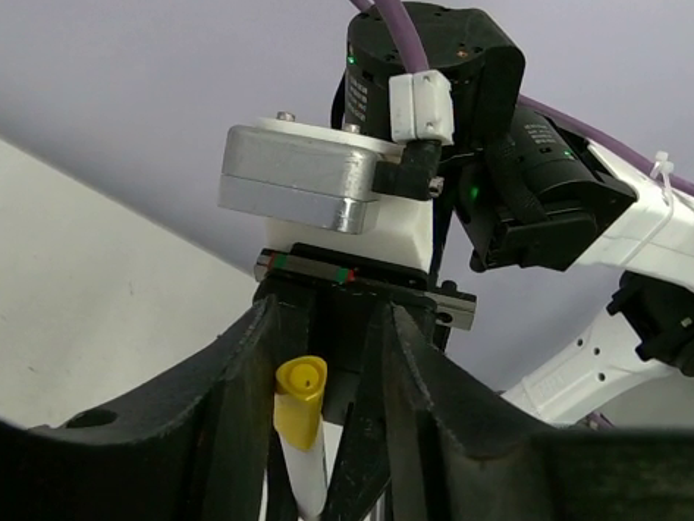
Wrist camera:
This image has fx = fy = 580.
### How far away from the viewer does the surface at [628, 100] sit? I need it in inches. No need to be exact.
26 in

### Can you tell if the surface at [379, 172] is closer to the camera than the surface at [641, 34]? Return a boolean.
True

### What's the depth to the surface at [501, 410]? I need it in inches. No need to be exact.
3 in

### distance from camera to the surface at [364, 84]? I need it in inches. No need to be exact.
9 in

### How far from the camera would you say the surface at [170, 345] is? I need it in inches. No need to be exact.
25 in

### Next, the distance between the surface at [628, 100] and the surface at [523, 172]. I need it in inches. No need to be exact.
19 in

